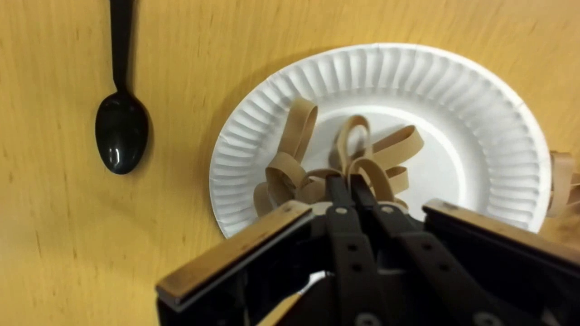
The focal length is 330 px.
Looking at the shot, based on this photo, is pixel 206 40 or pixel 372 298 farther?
pixel 206 40

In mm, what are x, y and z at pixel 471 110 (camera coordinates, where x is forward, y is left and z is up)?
(204, -111, 33)

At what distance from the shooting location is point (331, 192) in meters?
0.15

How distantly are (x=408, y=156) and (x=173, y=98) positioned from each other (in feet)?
0.54

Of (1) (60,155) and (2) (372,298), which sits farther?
(1) (60,155)

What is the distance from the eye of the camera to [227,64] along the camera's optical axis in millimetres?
219

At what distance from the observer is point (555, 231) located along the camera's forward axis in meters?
0.27

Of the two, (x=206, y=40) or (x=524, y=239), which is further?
(x=206, y=40)

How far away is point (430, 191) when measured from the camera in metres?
0.25

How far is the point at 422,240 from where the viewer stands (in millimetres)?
106

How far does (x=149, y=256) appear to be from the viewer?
11.76 inches

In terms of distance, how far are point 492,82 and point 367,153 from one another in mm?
80

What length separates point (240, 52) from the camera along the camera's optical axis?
0.21 m

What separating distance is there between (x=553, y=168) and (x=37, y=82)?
360mm

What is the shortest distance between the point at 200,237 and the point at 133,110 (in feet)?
0.40

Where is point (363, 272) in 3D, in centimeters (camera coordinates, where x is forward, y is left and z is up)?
(9.3, -2.1, -3.0)

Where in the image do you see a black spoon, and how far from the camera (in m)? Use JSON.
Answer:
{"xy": [121, 131], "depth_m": 0.224}

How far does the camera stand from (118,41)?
21.2 cm
